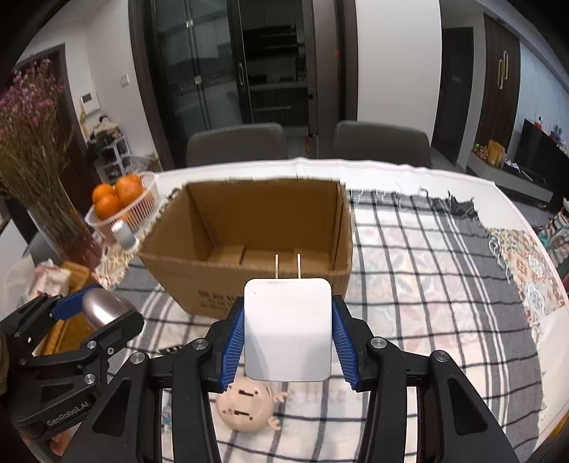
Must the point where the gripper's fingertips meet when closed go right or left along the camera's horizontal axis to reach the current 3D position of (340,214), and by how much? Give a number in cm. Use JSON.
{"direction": "right", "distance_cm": 6.5}

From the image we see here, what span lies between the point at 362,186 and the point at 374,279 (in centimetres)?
29.2

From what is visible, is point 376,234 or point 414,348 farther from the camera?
point 376,234

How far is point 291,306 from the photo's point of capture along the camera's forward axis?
105mm

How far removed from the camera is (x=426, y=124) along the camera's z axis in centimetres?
114.4

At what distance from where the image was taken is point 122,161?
1.38 meters

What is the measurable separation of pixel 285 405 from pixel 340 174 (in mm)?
561

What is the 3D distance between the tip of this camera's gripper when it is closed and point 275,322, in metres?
0.03

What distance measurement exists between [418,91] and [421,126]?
0.27 m

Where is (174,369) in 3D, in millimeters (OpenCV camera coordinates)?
(-40, 44, 61)

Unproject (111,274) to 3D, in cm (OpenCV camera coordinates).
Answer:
(-40.8, 6.7, 38.4)

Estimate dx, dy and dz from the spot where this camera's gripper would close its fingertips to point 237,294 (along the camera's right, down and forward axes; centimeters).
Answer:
(-5.4, 1.5, 9.5)

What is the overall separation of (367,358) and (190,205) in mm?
325

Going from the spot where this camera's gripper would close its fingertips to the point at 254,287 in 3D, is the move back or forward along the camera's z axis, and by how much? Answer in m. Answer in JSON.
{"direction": "back", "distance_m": 0.021}

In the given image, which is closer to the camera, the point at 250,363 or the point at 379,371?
the point at 379,371

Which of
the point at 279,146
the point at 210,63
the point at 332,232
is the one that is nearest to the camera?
the point at 332,232

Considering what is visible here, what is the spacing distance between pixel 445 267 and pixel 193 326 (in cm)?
45.4

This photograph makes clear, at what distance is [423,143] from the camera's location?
0.62 m

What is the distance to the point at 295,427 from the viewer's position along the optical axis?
19.8cm

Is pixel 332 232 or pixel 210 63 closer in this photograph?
pixel 332 232

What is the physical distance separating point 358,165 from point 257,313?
2.077 feet

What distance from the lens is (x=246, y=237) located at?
1.220ft

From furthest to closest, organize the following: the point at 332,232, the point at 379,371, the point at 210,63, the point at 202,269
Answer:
the point at 210,63 > the point at 332,232 > the point at 202,269 > the point at 379,371

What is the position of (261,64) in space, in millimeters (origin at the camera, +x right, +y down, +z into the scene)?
(-404, -2786, 2512)

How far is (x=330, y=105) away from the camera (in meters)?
1.37

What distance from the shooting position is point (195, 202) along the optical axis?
325mm

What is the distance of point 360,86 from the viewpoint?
105.8 centimetres
